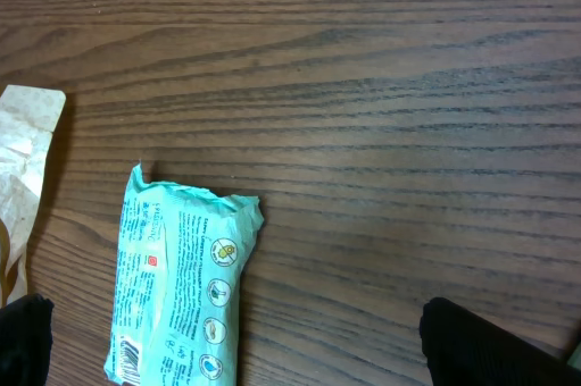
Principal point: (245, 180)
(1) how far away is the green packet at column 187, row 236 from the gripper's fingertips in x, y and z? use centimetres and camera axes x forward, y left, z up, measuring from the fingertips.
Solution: (8.0, 2.8, 0.8)
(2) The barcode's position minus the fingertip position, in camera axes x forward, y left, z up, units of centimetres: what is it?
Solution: (9.7, 6.1, -5.5)
